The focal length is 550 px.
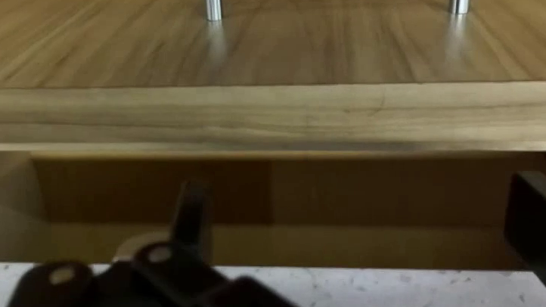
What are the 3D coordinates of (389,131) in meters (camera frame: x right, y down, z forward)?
(0.037, -0.007, 0.175)

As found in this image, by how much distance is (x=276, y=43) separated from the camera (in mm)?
205

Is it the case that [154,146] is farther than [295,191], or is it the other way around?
[295,191]

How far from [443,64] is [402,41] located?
26 millimetres

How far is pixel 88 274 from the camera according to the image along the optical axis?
0.11 m

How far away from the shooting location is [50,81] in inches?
7.12

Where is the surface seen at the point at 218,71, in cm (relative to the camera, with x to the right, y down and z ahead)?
(-1.8, -2.7, 18.3)

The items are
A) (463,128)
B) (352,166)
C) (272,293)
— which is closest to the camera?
(272,293)

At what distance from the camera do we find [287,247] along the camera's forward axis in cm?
33.6

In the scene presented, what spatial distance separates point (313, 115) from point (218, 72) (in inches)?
1.38

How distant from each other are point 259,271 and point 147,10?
133 millimetres

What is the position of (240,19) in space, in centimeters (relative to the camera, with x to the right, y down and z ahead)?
(-1.4, -5.7, 23.1)

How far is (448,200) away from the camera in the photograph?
311 mm

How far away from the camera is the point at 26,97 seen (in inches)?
6.94

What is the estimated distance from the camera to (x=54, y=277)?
0.11 m

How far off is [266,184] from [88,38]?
5.33 inches

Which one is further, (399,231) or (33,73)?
(399,231)

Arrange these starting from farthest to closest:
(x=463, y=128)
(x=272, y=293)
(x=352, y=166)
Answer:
(x=352, y=166) → (x=463, y=128) → (x=272, y=293)

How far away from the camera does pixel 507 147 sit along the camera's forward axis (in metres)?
0.18

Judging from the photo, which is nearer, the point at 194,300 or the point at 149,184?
the point at 194,300

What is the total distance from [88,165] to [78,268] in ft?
0.72

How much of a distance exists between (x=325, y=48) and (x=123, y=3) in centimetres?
12.1

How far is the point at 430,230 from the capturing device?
32.2 cm
